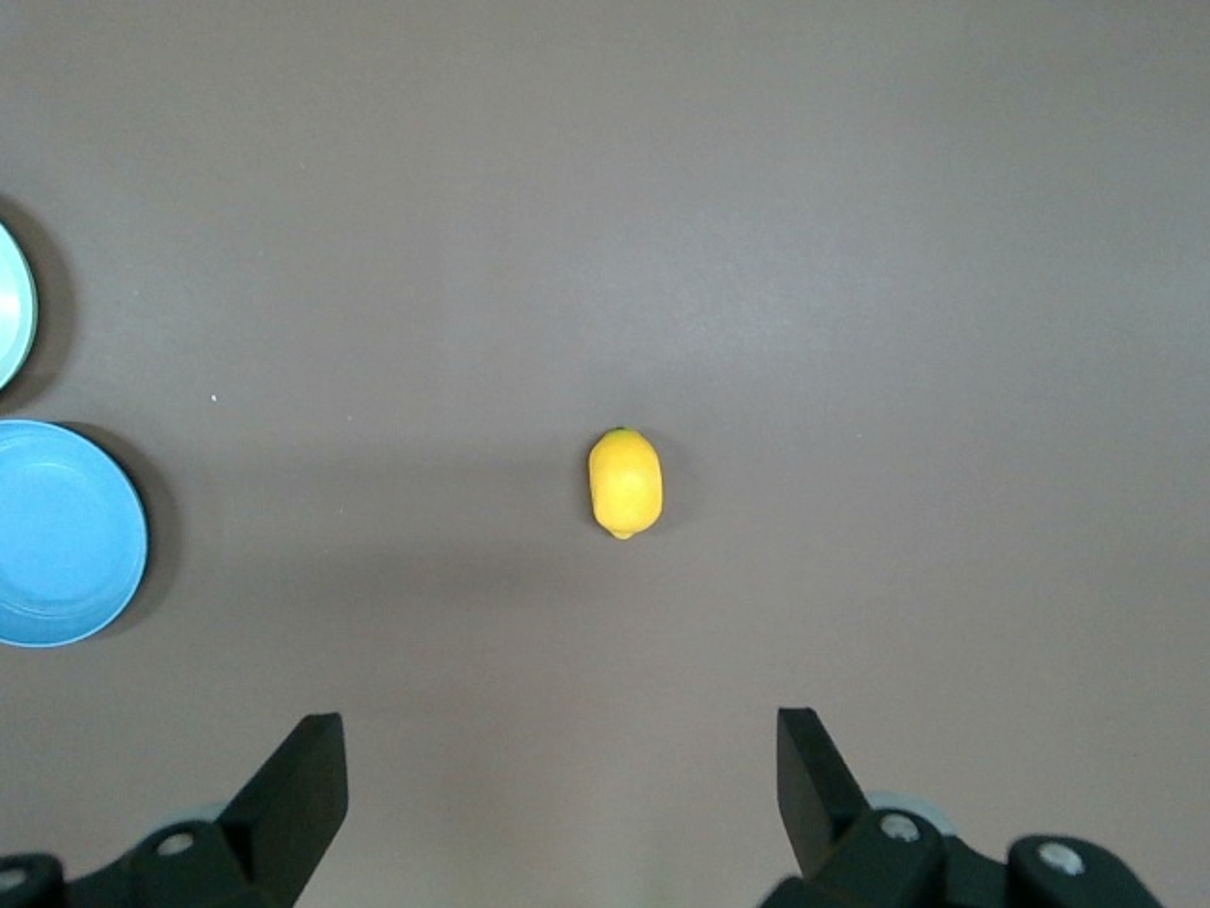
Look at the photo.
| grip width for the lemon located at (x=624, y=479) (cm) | 6.1 |
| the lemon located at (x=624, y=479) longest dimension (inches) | 3.5 |
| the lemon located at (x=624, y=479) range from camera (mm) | 582 |
